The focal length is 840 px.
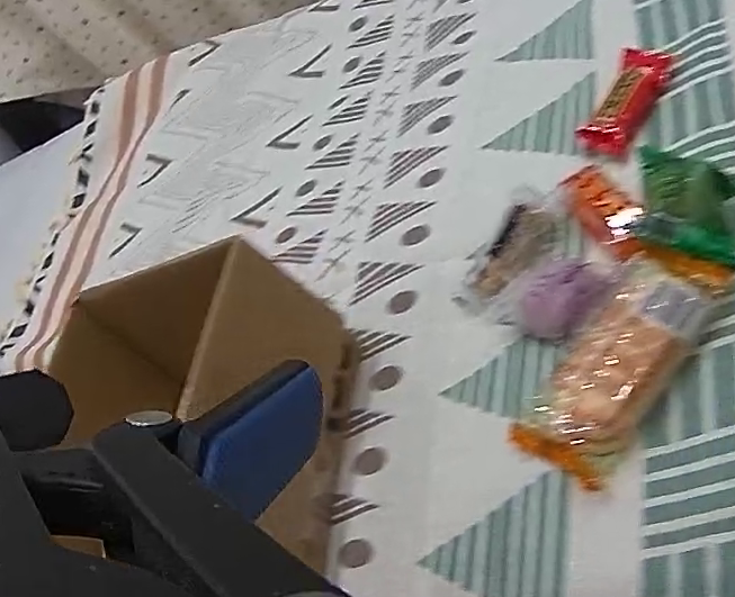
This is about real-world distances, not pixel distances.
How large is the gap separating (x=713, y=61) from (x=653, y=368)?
7.71 inches

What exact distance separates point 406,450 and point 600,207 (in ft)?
0.475

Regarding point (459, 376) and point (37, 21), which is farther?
point (37, 21)

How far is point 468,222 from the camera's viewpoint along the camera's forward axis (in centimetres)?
45.5

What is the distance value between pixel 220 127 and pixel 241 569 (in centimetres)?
72.2

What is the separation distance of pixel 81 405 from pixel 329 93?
1.115 ft

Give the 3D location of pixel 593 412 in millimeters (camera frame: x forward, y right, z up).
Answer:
(311, 85, -45)

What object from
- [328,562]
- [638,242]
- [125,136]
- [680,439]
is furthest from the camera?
[125,136]

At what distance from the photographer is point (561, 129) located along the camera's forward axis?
1.496ft

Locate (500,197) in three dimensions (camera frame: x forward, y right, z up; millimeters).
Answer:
(452, 72, 55)

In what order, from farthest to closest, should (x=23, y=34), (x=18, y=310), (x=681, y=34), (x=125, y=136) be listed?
(x=23, y=34)
(x=125, y=136)
(x=18, y=310)
(x=681, y=34)

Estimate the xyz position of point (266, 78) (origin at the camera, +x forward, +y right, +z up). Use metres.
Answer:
(0.752, -0.097, 0.198)

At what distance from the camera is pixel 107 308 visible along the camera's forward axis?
1.552 ft

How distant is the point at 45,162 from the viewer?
1.016 metres

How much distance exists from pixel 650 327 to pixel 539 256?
0.324 feet

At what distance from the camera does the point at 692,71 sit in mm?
413

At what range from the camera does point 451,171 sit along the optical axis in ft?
1.613

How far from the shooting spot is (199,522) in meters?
0.078

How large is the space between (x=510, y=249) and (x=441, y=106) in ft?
0.562

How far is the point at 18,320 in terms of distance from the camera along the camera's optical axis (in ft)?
2.622

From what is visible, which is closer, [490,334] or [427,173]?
[490,334]

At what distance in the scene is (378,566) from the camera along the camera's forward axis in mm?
360

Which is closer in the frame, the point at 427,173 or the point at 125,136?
the point at 427,173
